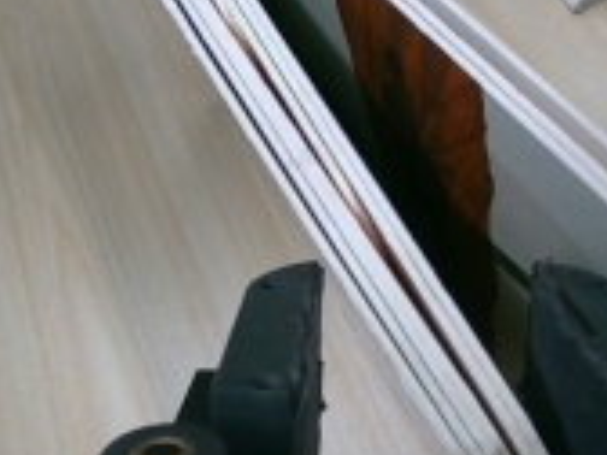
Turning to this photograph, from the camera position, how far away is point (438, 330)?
98mm

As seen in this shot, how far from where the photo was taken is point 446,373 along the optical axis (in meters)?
0.093

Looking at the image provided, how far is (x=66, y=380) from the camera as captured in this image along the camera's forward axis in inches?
9.69

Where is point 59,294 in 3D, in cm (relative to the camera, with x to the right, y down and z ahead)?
(-7.9, 2.2, 26.0)

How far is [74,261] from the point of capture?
10.39 inches

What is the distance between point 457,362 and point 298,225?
0.151 m

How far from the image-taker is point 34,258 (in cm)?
27.0

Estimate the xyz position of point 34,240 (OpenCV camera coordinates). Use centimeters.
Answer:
(-9.1, 0.5, 27.3)

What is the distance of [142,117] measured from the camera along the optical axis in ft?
0.919

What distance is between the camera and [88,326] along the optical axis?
0.252 metres

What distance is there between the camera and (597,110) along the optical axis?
0.228 m

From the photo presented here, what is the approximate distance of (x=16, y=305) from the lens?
26.4cm

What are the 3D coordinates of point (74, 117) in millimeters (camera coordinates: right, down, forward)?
(-82, -39, 290)

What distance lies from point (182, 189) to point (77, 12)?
97mm
